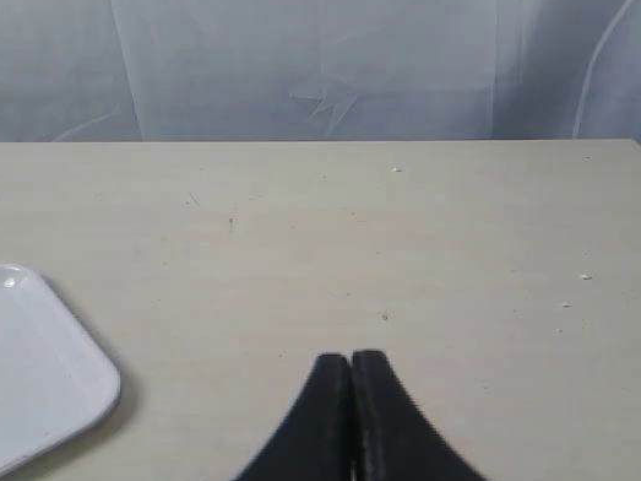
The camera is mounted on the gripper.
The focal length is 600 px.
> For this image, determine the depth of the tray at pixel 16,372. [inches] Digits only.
15.0
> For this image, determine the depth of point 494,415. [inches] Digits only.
13.5
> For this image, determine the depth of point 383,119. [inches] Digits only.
31.2
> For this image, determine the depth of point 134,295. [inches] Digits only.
17.6
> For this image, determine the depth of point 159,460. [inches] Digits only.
12.8
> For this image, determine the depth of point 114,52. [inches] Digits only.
29.8
